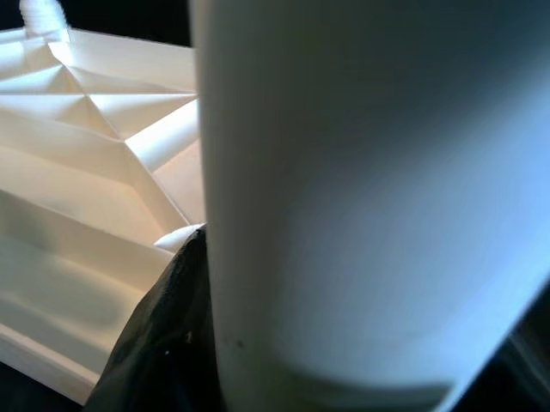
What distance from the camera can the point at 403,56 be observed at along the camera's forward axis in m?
0.040

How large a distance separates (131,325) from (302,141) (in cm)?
5.0

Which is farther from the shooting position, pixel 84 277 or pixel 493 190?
pixel 84 277

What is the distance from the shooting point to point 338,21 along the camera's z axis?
3.9cm

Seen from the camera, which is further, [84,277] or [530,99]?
[84,277]

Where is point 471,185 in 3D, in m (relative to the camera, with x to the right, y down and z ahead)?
(0.026, -0.002, 0.047)

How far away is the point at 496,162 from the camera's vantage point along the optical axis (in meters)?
0.045

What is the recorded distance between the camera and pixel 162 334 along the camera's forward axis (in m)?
0.060

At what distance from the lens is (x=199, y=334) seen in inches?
2.43

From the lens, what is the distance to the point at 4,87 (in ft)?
0.617

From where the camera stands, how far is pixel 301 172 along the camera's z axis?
1.83 inches

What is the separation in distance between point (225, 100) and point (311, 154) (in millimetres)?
14

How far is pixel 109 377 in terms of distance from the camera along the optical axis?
61 millimetres

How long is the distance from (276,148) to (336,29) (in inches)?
0.62

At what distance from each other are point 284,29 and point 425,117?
2.0 centimetres

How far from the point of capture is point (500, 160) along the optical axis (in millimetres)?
45

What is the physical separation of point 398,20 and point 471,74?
0.035 feet

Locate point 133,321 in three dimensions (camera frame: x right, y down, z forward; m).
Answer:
(-0.028, 0.023, 0.068)

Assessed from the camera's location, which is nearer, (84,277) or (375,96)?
(375,96)

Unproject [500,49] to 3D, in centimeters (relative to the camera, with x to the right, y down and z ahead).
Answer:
(2.6, -1.7, 3.9)
